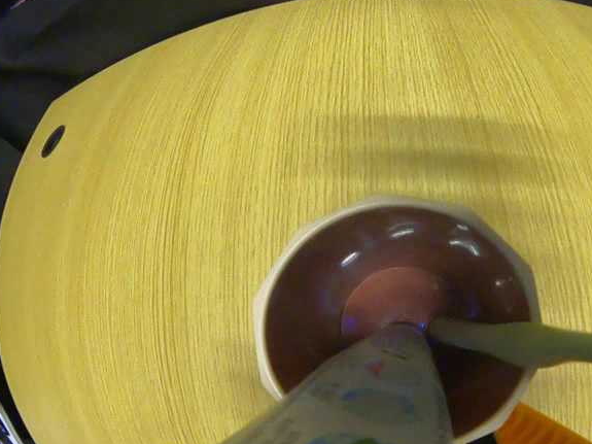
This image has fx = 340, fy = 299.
Report the depth difference of the surface at (510, 89) with respect to the surface at (563, 178). In cm, please.
3.3 cm.

I want to know how far the surface at (248, 223) is from the camera. In cm, please.
25.8 cm.

From where this photo was taken, how far away is the surface at (172, 257)? In cm, please.
27.0 cm.

Where along the depth axis is the surface at (359, 87), counting from the camera? In cm, please.
26.9 cm.

I need to know which of the surface at (225, 264) and the surface at (130, 212) is farther from the camera.
The surface at (130, 212).

Estimate the real-world distance between the surface at (248, 223) and the surface at (130, 212). In cm, please.
13.8 cm.

